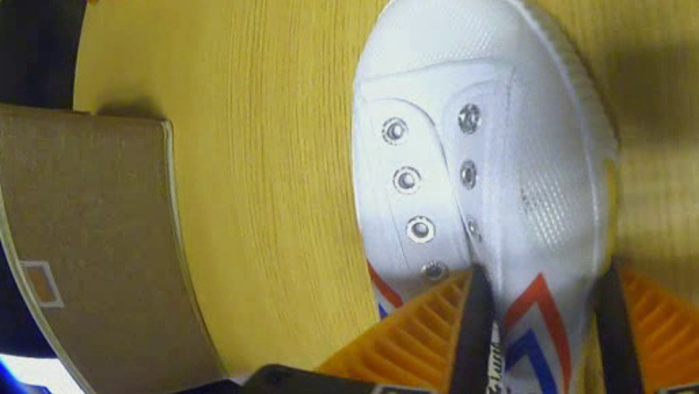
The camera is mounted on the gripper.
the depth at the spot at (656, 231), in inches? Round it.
5 in, roughly.
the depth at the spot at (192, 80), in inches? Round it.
13 in, roughly.
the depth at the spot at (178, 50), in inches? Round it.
13 in, roughly.
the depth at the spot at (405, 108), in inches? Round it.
6 in, roughly.
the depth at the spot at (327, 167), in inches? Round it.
9 in, roughly.
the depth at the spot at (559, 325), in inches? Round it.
5 in, roughly.
